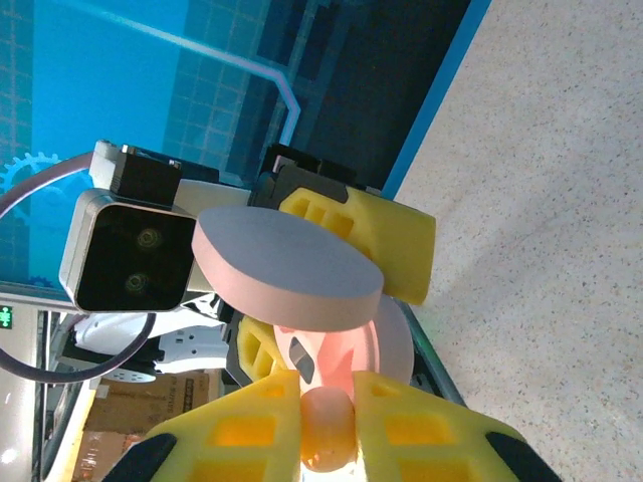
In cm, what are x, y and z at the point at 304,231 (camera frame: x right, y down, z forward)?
(-0.5, -0.4, 10.2)

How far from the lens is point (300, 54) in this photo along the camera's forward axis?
63.1 centimetres

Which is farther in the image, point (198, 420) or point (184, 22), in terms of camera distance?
point (184, 22)

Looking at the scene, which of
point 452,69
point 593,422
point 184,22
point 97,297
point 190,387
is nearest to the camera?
point 97,297

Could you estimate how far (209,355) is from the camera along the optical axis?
1.535ft

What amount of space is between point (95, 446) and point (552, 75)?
2091 millimetres

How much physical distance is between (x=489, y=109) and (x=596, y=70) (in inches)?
5.63

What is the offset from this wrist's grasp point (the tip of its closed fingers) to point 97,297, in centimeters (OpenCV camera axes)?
(-8.2, -1.6, 4.6)

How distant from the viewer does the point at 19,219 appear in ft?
2.231

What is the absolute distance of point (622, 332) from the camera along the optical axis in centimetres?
31.7

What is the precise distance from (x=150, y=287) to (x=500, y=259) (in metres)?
0.405

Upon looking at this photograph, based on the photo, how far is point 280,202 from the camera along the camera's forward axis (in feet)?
0.487

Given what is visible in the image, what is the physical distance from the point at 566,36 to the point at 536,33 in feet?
0.171

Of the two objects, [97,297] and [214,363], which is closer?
[97,297]

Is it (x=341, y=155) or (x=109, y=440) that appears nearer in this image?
(x=341, y=155)

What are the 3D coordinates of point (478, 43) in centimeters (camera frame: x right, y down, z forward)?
(23.1, -29.8, 57.7)

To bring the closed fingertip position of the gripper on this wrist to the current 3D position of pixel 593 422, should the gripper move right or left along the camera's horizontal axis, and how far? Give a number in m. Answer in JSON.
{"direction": "right", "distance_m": 0.223}

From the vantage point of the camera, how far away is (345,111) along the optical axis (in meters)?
0.695

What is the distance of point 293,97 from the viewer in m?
0.665

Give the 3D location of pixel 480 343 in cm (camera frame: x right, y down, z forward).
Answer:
(18.2, 11.4, 45.2)

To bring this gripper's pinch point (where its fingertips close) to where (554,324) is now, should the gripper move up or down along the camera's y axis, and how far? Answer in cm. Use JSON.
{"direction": "down", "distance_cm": 4.2}

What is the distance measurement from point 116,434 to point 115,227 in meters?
1.963

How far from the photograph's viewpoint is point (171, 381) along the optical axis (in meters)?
2.047

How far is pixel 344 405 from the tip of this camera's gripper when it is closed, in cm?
0.9

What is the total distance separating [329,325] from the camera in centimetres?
7.8

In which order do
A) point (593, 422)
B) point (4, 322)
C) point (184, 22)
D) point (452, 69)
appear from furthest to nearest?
point (4, 322) → point (452, 69) → point (184, 22) → point (593, 422)

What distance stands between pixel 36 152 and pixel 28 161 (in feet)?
0.072
